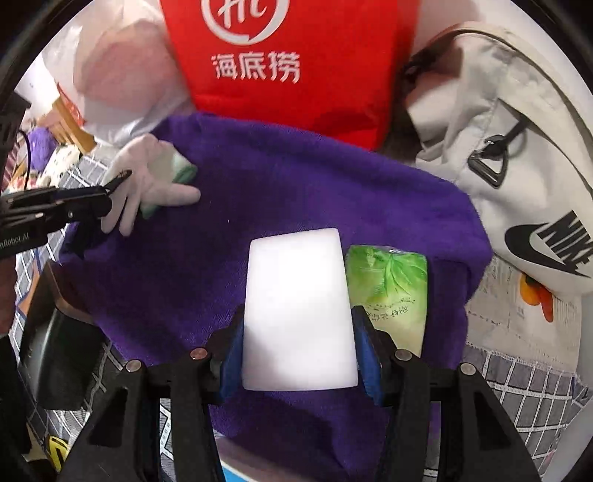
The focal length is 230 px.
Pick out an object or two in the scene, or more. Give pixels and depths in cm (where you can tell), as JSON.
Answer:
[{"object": "white glove", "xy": [148, 182], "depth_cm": 16.8}, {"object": "red bag", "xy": [289, 81], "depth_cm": 14.5}, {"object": "purple towel", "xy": [296, 185], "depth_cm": 18.7}, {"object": "white sponge block", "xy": [298, 312], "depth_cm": 9.8}, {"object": "pale green sponge", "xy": [184, 169], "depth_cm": 18.6}, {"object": "grey Nike bag", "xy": [519, 155]}]

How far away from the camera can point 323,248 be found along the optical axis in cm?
11.6

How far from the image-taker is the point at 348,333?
0.308 feet

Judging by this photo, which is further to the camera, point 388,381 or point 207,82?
point 207,82

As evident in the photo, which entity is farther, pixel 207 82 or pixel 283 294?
pixel 207 82

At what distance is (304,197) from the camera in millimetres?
182

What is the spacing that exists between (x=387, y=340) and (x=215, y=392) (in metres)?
0.068

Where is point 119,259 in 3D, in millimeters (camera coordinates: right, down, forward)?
(-169, 7, 162)

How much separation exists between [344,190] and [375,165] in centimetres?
3.3

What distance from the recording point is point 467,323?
0.112 metres

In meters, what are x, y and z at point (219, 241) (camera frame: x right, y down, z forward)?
(-0.064, -0.008, 0.169)

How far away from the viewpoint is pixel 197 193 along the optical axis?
7.04 inches

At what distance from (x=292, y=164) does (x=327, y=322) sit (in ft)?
0.474

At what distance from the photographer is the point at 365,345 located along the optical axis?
0.276 feet

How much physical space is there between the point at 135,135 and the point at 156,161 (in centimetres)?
10.1

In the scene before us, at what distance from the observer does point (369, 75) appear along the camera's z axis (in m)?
0.118

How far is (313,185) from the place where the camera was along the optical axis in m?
0.186

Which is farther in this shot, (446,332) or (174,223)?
(174,223)
